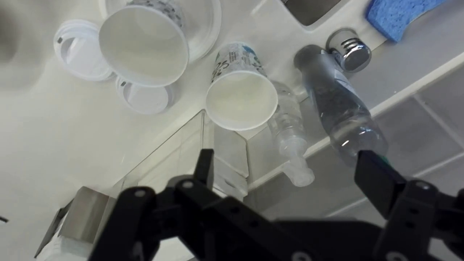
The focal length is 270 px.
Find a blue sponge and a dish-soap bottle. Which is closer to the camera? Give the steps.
Blue sponge: pixel (390, 15), depth ≈ 34.9 cm
Dish-soap bottle: pixel (350, 126), depth ≈ 27.9 cm
Depths: 27.9 < 34.9
Answer: dish-soap bottle
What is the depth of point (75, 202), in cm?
56.1
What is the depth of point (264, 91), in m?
0.34
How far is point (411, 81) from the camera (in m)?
0.34
